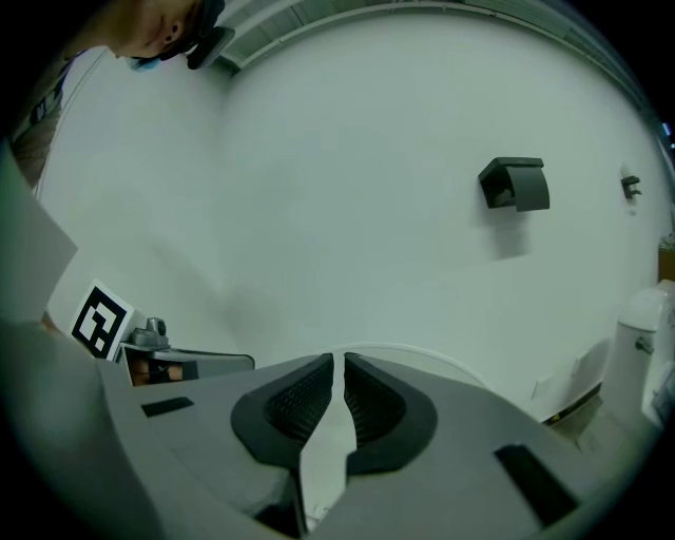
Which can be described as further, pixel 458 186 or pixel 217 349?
pixel 217 349

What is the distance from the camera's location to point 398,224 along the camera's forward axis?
0.398 m

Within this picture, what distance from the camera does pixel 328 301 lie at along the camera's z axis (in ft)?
1.567

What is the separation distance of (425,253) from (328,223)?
0.284 m

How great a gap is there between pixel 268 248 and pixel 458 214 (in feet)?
1.965

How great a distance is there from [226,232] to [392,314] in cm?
74.4

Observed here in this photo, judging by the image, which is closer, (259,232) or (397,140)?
(397,140)

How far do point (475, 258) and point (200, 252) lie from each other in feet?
3.268

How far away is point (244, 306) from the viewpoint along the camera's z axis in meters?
0.605

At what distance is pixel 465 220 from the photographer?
339 millimetres

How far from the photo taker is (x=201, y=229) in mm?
592

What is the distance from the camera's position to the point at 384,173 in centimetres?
39.8

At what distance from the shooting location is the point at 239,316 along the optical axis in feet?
2.036

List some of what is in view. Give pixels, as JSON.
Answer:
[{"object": "black wall holder", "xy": [516, 186]}]

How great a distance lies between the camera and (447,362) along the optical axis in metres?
0.371

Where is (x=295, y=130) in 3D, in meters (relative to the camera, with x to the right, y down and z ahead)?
(-0.160, -0.532, 0.478)

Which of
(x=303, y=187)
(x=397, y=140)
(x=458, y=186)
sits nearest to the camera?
(x=458, y=186)

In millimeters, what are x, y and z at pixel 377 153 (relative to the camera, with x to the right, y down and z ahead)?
(114, -342, 398)
